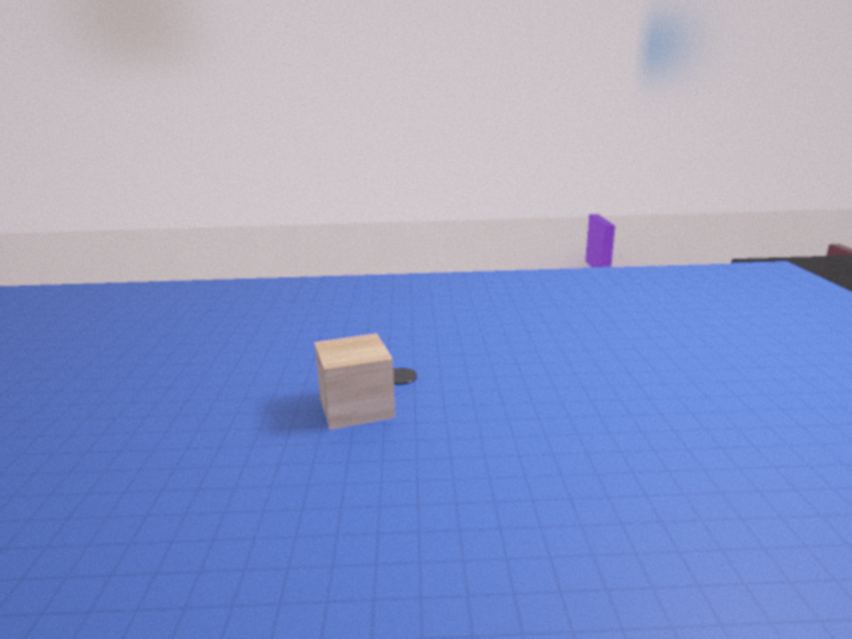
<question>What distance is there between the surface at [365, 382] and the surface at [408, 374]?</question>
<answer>7.2 cm</answer>
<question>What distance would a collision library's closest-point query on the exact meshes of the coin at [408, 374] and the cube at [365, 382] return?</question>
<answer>0.9 cm</answer>
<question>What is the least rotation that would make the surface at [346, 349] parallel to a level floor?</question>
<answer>0 deg</answer>
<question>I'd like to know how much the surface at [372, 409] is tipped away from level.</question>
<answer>90 deg</answer>
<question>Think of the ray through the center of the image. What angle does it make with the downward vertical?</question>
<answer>68 deg</answer>
